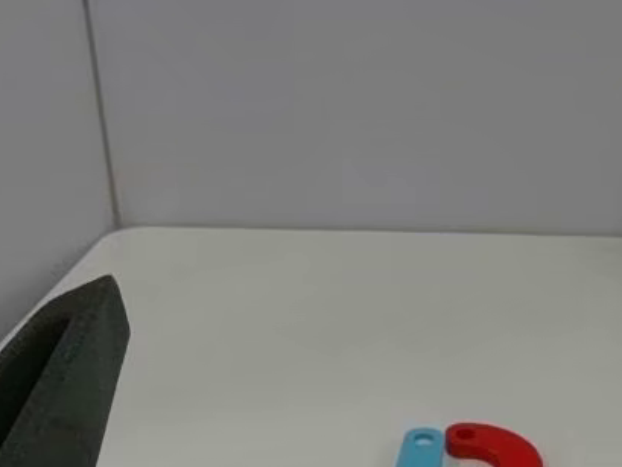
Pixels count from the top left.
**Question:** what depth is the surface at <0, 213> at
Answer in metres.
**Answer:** The surface at <0, 213> sits about 0.660 m away.

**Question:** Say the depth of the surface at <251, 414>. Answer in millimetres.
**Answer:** Looks like 514 mm.

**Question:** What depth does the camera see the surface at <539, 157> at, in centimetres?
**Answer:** It's roughly 70.8 cm from the lens.

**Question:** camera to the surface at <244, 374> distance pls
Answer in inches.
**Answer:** Roughly 21.8 in from the viewpoint.

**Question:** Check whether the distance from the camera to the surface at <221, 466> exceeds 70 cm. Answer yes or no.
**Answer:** No

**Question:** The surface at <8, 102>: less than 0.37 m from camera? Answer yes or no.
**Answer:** No

